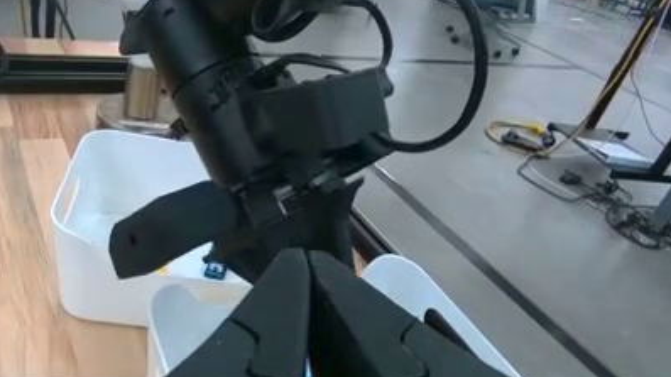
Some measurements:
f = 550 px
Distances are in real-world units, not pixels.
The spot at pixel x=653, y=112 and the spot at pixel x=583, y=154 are 84 centimetres apart.
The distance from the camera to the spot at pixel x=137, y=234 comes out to 25 centimetres.
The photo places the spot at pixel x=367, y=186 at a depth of 264 centimetres.
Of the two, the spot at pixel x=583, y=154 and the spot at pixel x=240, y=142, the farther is the spot at pixel x=583, y=154.
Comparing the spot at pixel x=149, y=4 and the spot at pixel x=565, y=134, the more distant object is the spot at pixel x=565, y=134.
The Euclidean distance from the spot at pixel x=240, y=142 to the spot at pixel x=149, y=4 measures 9 centimetres.
